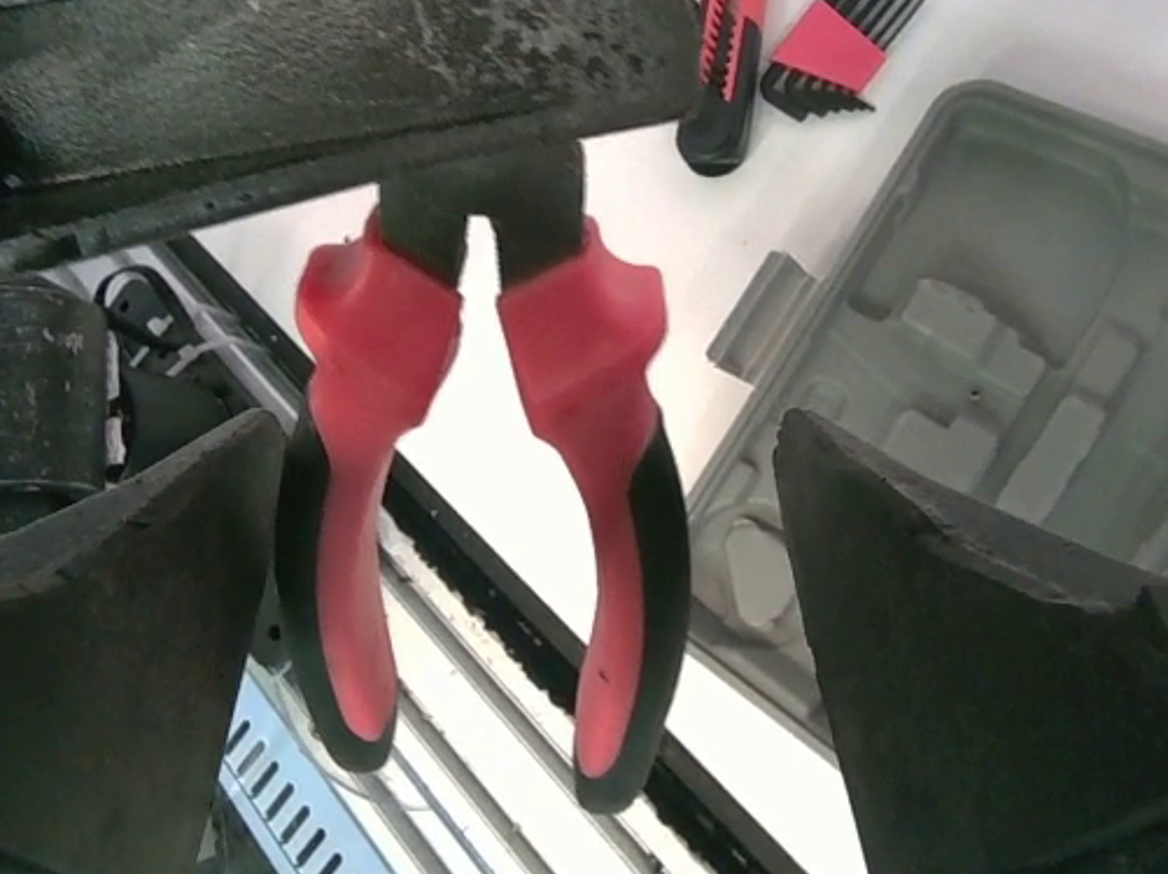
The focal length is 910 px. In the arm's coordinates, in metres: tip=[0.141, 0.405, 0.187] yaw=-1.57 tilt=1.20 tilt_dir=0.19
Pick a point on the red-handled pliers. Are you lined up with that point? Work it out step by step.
Red-handled pliers: pixel (378, 294)
Going straight down, the gripper lands at: (527, 426)
Error right in the image ≈ 0.003 m
Error up in the image ≈ 0.010 m
Image right, in the arm's axes = (cos(yaw), sin(yaw)) = (cos(-1.57), sin(-1.57)) = (0.001, -1.000)
Image up, in the arm's axes = (-sin(yaw), cos(yaw)) = (1.000, 0.001)
Move = error right × image right + error up × image up = 0.003 × (0.001, -1.000) + 0.010 × (1.000, 0.001) = (0.010, -0.003) m
New position = tip + move = (0.141, 0.405) + (0.010, -0.003) = (0.151, 0.402) m
Length of the move = √(0.010² + (-0.003)²) = 0.010 m
Lined up (within 0.02 m)? 0.010 < 0.02, so yes
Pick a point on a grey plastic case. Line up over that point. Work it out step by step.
Grey plastic case: pixel (1040, 325)
Going straight down, the gripper lands at: (527, 426)
Error right in the image ≈ 0.090 m
Error up in the image ≈ 0.048 m
Image right, in the arm's axes = (cos(yaw), sin(yaw)) = (cos(-1.57), sin(-1.57)) = (0.001, -1.000)
Image up, in the arm's axes = (-sin(yaw), cos(yaw)) = (1.000, 0.001)
Move = error right × image right + error up × image up = 0.090 × (0.001, -1.000) + 0.048 × (1.000, 0.001) = (0.048, -0.090) m
New position = tip + move = (0.141, 0.405) + (0.048, -0.090) = (0.189, 0.315) m
Length of the move = √(0.048² + (-0.090)²) = 0.102 m
Already lined up (within 0.02 m)? 0.102 ≥ 0.02, so no
